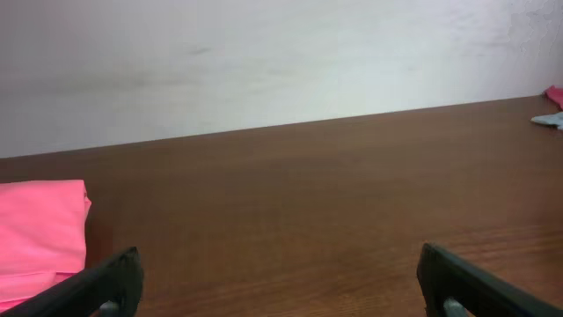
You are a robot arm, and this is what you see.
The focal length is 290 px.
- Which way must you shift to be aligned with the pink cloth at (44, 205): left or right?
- Pretty sure it's left.
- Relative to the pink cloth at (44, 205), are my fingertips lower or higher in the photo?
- In the photo, the fingertips appear lower than the pink cloth at (44, 205).
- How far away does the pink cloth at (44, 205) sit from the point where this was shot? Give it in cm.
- Maybe 32.2 cm.
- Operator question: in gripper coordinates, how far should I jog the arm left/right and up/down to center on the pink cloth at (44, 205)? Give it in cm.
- It's 27.1 cm to the left and 11.7 cm down.
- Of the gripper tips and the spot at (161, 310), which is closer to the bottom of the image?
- The spot at (161, 310) is nearer the bottom of the image than the gripper tips.
